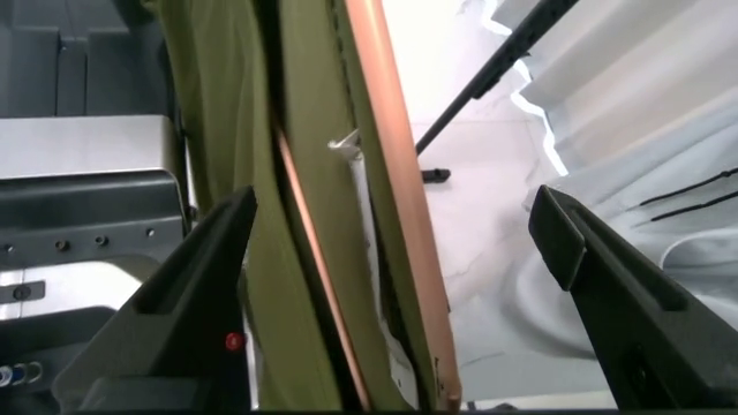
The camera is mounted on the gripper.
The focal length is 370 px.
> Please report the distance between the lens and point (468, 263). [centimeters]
117.8 centimeters
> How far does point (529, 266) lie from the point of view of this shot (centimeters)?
60.5 centimeters
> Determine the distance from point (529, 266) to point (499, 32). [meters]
1.322 meters
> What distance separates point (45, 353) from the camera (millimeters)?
258 millimeters
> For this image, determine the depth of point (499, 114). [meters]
1.434 meters
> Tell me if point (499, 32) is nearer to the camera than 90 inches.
yes
